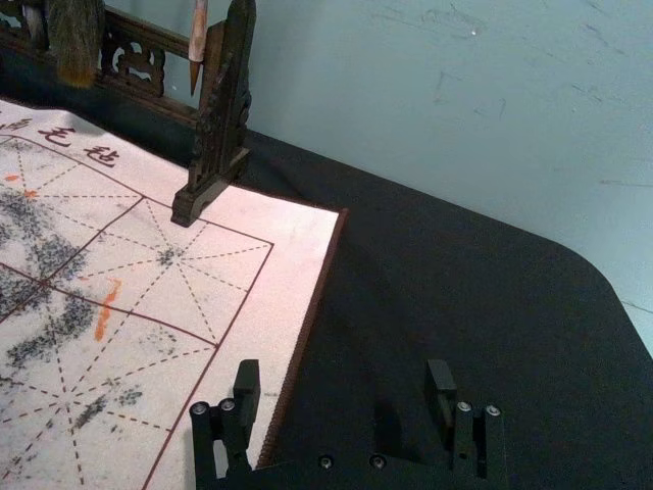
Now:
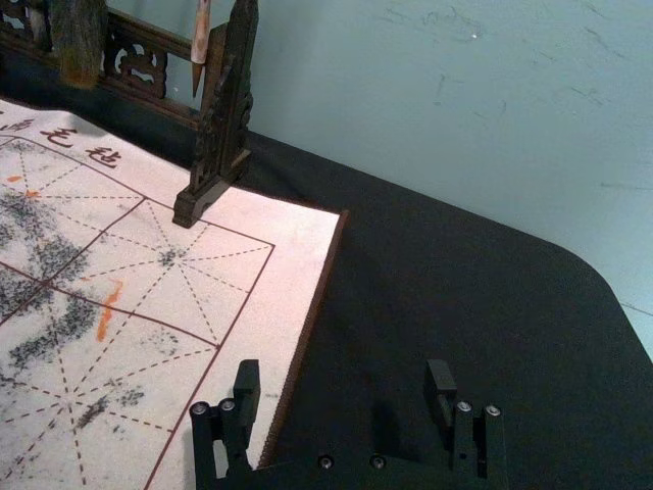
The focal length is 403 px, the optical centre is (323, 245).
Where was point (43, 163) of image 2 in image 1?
[41, 163]
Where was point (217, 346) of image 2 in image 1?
[216, 345]
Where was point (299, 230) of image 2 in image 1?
[298, 228]
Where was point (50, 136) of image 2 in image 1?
[48, 135]
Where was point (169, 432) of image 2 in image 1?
[168, 431]
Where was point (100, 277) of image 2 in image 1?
[98, 276]
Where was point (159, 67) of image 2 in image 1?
[157, 66]
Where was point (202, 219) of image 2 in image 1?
[201, 218]
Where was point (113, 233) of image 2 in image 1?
[112, 232]
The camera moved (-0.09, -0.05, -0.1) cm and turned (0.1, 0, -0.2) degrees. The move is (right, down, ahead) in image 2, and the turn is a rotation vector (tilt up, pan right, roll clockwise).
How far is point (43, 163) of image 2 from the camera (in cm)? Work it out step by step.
Same point in image 1: (41, 163)
Lens distortion: small
Corrected for the turn = (41, 163) rotated by (-0.1, 0, 0.2) degrees = (41, 163)
Shift in x = 41 − 43 = -2 px, too small to triangulate
Estimated depth ≈ 27.4 cm
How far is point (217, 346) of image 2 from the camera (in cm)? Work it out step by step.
Same point in image 1: (216, 345)
Lens distortion: small
Corrected for the turn = (216, 345) rotated by (-0.1, 0, 0.2) degrees = (216, 345)
Shift in x = 216 − 217 = -1 px, too small to triangulate
Estimated depth ≈ 21.7 cm
